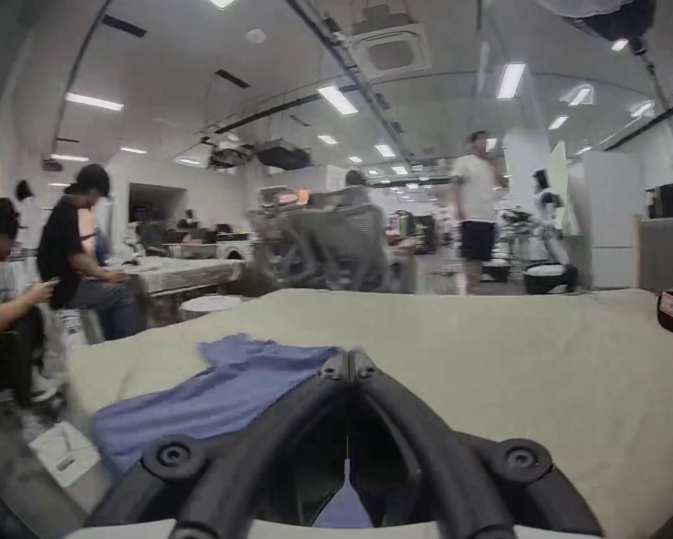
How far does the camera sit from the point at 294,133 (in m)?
7.41

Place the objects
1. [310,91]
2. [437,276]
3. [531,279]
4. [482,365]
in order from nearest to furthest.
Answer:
[482,365] → [531,279] → [437,276] → [310,91]

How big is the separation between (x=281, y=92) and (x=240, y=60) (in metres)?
1.67

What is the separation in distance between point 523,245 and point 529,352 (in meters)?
3.76

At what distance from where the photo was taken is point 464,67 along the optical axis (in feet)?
13.74

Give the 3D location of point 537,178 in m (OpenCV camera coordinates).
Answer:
(2.496, -1.083, 2.314)

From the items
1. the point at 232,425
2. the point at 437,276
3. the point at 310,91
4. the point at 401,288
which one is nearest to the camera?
the point at 232,425

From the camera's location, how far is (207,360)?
560mm

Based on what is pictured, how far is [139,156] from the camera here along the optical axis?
16.347ft

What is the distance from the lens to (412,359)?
555 millimetres

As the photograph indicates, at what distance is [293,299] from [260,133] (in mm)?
7710

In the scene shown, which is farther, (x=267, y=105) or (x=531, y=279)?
(x=267, y=105)

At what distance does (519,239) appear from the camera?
3.27 metres

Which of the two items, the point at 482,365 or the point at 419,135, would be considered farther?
the point at 419,135

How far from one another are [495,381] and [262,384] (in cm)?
46.9

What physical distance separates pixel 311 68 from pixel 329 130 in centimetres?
297.1

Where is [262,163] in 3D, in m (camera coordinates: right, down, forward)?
(-2.348, -3.260, 7.153)

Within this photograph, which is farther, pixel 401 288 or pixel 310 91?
pixel 310 91

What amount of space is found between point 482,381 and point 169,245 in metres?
4.10

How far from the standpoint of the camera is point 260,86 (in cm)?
536.3

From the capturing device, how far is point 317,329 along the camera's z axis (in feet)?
2.60

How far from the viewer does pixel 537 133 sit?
4.04 metres

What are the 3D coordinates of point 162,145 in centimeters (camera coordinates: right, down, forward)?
(-518.6, -351.0, 561.8)
